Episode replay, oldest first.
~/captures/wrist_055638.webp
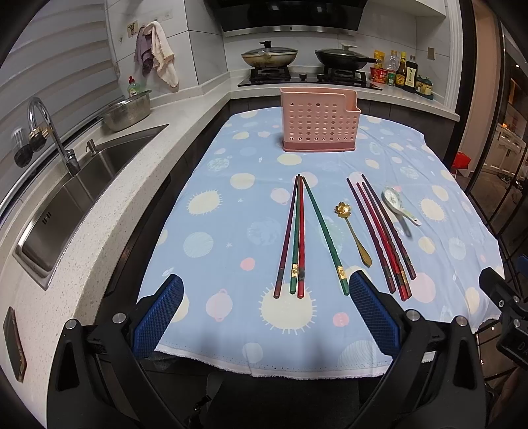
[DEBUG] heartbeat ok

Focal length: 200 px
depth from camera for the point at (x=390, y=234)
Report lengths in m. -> 0.277
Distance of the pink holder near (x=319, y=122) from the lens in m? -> 0.405
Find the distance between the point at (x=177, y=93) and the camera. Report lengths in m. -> 0.802
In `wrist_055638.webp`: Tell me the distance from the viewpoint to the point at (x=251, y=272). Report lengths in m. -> 0.256
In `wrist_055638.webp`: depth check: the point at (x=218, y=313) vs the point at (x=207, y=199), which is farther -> point at (x=207, y=199)
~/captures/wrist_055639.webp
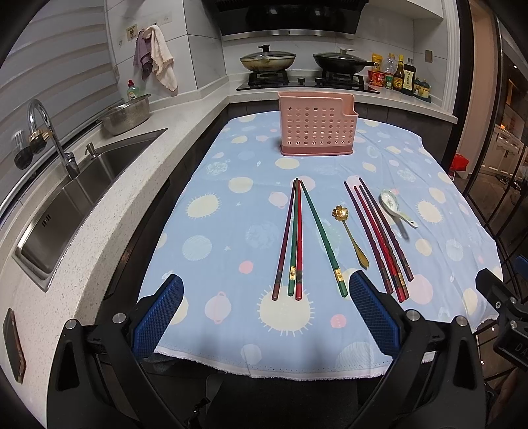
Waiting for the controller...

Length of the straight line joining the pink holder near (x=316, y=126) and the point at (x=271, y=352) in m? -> 0.428
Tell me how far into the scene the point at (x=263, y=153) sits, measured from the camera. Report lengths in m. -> 0.481
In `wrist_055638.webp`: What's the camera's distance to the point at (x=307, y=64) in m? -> 1.115
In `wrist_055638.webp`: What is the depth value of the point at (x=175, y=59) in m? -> 0.677
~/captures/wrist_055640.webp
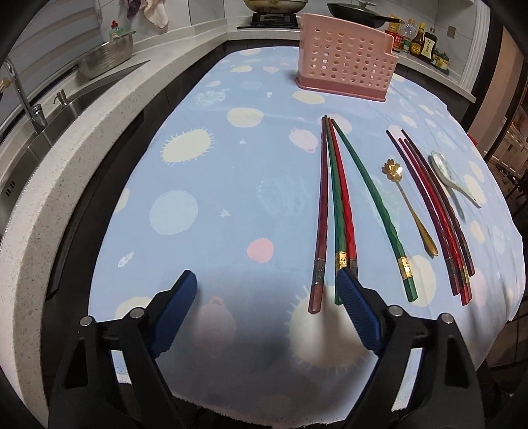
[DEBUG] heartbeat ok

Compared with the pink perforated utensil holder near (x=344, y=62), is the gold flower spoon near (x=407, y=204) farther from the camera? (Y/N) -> N.
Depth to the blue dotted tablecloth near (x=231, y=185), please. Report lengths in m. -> 0.186
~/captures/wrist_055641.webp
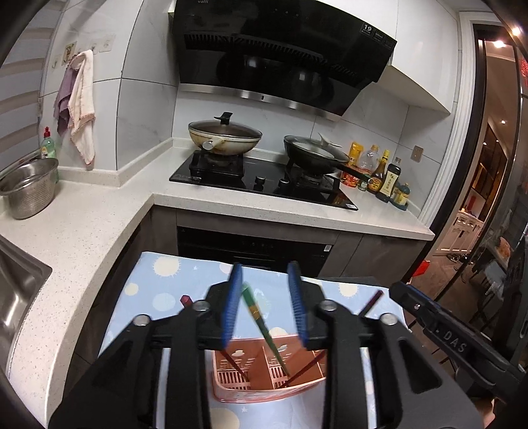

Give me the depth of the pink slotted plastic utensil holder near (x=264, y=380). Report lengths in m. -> 0.192
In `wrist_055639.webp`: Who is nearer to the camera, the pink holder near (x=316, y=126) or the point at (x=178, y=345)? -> point at (x=178, y=345)
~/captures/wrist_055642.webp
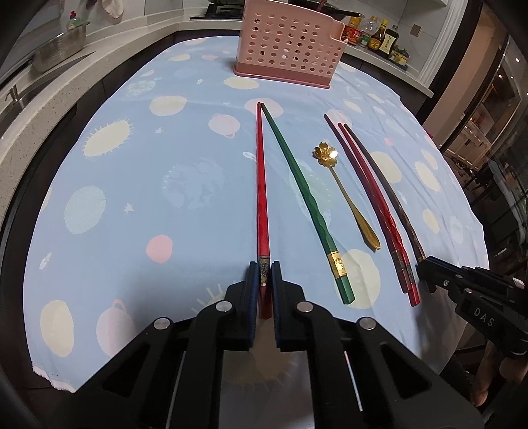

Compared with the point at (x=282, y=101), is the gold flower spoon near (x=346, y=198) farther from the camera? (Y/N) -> N.
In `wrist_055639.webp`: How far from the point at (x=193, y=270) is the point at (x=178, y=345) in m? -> 0.111
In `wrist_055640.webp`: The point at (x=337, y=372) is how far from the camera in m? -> 0.100
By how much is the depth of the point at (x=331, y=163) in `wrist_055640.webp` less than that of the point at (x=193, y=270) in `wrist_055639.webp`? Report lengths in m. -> 0.070
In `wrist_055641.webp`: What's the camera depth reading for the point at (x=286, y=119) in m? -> 1.042
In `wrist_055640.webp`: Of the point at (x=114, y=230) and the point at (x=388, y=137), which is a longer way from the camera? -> point at (x=388, y=137)
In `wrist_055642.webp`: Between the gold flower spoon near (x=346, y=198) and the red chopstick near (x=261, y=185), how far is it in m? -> 0.080
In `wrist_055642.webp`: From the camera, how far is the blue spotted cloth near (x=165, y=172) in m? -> 0.154
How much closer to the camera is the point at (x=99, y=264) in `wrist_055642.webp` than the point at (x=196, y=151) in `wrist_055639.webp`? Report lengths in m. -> 0.463
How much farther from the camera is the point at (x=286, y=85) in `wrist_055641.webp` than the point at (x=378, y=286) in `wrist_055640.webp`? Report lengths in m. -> 0.711
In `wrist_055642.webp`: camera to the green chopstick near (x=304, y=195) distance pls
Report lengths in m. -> 0.167
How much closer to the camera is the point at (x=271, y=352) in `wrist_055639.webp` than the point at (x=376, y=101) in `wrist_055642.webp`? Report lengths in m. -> 0.180
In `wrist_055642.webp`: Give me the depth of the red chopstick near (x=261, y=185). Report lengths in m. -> 0.163
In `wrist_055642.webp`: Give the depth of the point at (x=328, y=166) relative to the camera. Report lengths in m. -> 0.194
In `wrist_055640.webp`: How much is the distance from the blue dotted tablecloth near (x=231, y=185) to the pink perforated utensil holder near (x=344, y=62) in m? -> 0.289
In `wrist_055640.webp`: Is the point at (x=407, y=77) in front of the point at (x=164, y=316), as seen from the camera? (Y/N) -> N.
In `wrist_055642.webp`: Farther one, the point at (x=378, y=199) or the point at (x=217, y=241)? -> point at (x=378, y=199)
